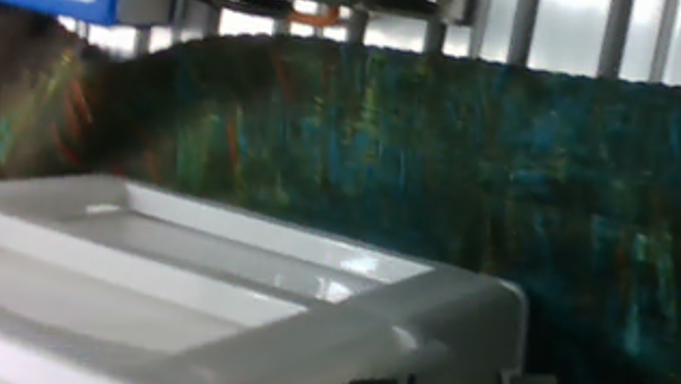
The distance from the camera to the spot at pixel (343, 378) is 293 mm.
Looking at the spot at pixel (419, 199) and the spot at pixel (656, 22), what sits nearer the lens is the spot at pixel (656, 22).
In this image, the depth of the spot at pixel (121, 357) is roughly 271 mm.
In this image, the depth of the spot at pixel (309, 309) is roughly 332 mm.
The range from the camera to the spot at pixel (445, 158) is 420 mm.
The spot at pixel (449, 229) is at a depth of 421 mm.
